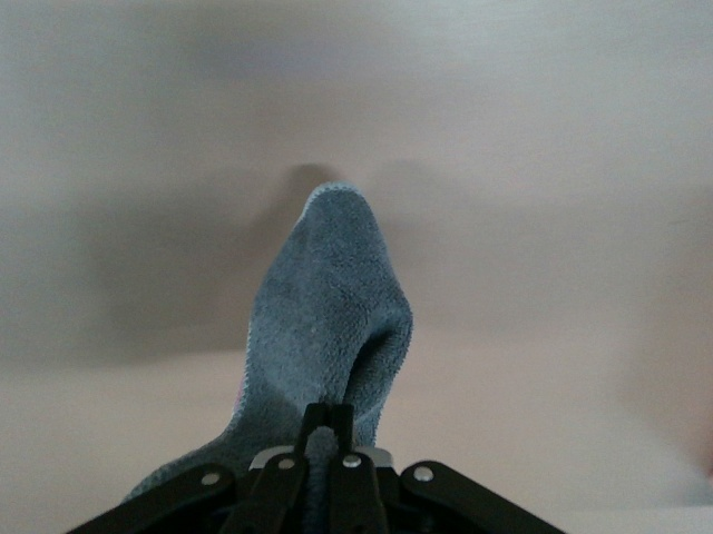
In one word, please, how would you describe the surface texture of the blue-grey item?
Fuzzy

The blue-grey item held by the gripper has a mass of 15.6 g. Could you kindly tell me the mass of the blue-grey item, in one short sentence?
Its mass is 15.6 g.

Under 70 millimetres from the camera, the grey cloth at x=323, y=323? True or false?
False.

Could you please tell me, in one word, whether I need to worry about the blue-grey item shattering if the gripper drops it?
No

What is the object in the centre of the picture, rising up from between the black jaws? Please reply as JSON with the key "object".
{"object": "cloth"}

